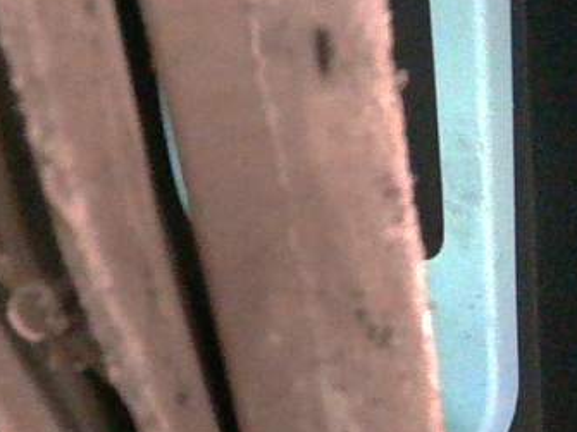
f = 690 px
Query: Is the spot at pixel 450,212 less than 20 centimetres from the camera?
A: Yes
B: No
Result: B
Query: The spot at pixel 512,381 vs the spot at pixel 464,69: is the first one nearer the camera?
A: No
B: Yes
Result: A
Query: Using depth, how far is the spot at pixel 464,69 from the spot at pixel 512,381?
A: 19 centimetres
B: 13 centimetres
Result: B
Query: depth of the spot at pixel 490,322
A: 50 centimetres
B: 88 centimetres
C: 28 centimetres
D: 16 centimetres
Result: C
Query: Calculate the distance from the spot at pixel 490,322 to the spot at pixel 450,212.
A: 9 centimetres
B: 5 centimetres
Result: B
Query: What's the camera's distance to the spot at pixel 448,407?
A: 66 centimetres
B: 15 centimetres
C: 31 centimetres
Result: C
